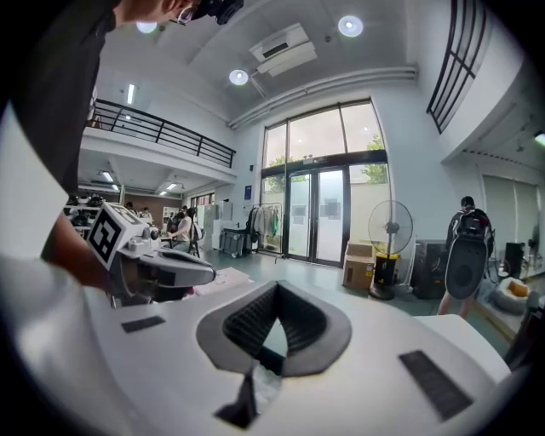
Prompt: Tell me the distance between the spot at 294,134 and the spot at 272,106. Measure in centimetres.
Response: 130.5 cm

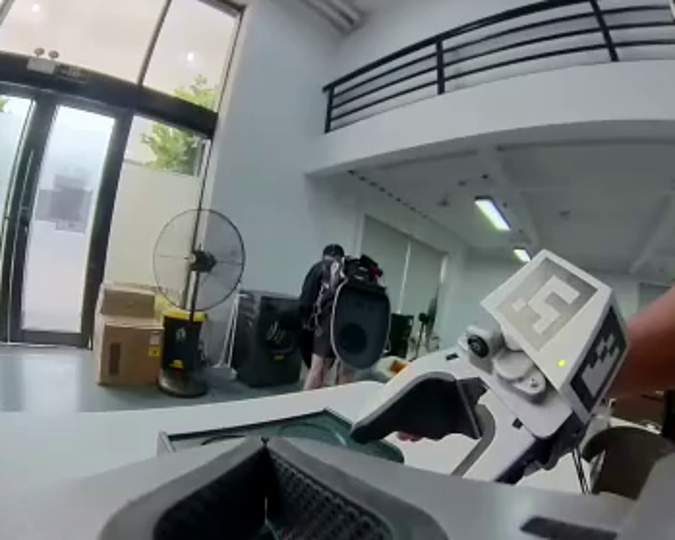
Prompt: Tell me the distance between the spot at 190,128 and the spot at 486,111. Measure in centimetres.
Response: 304.3 cm

